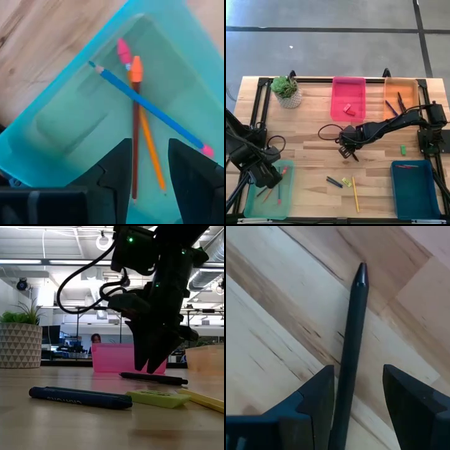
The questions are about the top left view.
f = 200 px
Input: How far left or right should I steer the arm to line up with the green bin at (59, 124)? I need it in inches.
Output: Left: 3.7 in.
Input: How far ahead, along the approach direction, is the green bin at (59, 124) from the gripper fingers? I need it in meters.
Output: 0.109 m.
